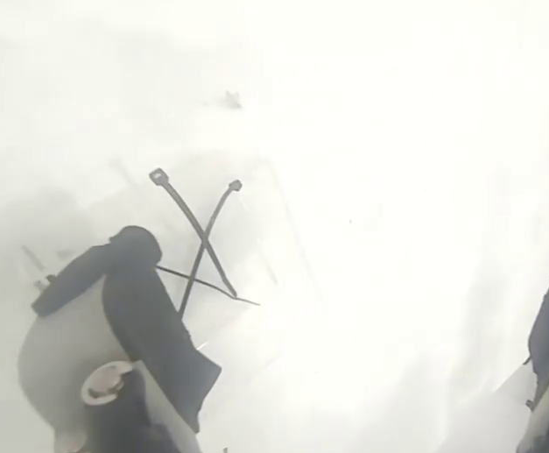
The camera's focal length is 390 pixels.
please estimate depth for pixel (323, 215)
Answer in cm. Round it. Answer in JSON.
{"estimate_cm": 25}
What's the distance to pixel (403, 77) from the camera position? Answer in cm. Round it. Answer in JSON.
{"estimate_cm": 25}
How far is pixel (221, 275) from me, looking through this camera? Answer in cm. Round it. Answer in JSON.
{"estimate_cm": 22}
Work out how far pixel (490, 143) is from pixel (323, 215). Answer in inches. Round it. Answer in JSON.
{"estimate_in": 8}
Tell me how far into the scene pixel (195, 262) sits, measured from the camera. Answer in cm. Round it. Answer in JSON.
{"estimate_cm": 21}
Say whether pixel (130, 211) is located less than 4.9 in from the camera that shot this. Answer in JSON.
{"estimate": false}
